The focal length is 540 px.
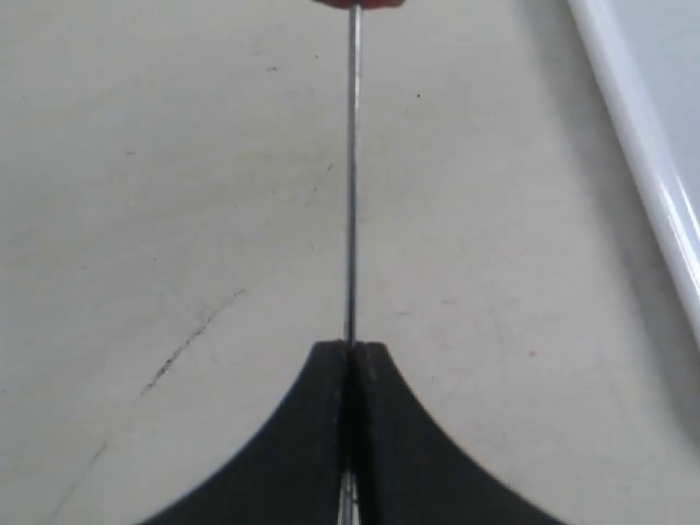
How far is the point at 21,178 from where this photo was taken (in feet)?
0.91

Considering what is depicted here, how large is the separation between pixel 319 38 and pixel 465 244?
0.405 ft

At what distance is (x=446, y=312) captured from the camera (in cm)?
22.7

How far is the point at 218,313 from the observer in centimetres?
24.3

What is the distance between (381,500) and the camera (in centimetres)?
6.4

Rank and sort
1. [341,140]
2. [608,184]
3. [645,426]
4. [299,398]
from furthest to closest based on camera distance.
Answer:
1. [341,140]
2. [608,184]
3. [645,426]
4. [299,398]

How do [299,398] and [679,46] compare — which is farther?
[679,46]

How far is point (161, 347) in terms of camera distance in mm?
244

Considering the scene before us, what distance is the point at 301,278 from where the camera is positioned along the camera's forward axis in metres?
0.24

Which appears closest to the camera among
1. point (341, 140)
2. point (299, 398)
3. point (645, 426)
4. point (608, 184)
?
point (299, 398)

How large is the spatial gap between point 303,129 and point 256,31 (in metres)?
0.06

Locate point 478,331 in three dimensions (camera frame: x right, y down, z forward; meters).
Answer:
(0.054, 0.039, 0.223)

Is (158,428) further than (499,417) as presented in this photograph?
Yes

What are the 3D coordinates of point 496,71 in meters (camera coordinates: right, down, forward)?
(0.067, -0.075, 0.245)

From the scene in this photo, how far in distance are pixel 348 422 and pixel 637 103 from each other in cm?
19.5

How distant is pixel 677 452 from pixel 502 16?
7.66 inches

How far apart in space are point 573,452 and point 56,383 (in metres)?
0.22

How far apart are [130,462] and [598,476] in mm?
192

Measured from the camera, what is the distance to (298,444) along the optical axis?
76 millimetres

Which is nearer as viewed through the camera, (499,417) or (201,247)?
(499,417)

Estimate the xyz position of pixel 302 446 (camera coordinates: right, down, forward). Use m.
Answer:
(-0.006, 0.029, 0.075)

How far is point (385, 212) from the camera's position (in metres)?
0.24

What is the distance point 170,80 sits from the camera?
0.27 metres
